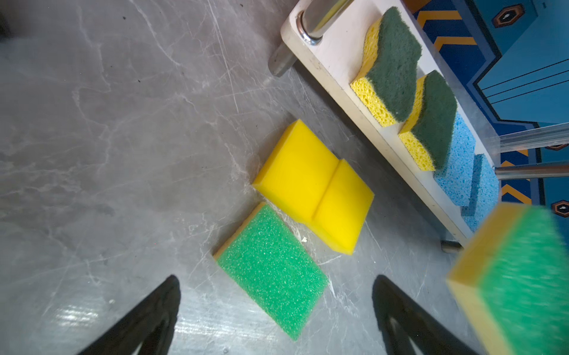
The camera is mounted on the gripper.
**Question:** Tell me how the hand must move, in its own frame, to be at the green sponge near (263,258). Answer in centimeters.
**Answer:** 1.2 cm left / 6.6 cm down / 7.7 cm forward.

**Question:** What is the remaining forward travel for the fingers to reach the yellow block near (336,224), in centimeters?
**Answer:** 11.9 cm.

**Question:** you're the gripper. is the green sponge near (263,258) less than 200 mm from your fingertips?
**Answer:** Yes.

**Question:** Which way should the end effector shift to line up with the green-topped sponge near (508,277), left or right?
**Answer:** Right.

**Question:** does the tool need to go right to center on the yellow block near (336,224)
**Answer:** Yes.

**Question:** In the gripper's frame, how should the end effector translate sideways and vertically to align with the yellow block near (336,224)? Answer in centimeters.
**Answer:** 7.1 cm right / 6.5 cm down.

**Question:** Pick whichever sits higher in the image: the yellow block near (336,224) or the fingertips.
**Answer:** The yellow block near (336,224).

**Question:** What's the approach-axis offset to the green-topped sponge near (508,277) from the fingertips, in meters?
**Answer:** 0.006 m.

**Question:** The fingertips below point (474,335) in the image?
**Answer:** No.

